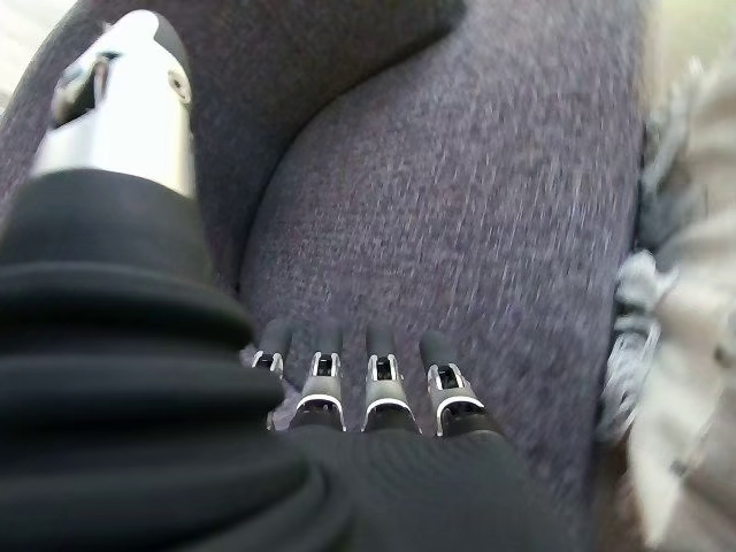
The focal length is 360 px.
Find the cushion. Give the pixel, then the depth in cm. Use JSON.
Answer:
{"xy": [679, 380], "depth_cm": 24.3}

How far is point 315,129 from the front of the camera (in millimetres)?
630

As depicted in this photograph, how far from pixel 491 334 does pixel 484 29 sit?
0.35m

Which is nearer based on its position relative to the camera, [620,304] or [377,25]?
[620,304]

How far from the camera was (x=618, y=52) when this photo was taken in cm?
30.5

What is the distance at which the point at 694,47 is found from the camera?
293mm

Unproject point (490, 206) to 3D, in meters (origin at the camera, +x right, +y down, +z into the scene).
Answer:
(0.135, -0.043, 0.323)

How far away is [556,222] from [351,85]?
41.7cm

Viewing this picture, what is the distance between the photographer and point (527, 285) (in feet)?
0.92

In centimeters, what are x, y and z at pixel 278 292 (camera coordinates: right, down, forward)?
(-9.0, 5.6, 52.8)

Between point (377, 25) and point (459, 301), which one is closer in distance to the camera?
point (459, 301)

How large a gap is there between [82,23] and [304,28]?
12.79 inches

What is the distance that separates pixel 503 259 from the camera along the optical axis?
29.8 centimetres

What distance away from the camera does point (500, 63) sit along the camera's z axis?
1.239 ft

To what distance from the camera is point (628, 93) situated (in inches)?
11.50

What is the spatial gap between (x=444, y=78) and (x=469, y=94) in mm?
55

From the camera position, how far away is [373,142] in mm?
486
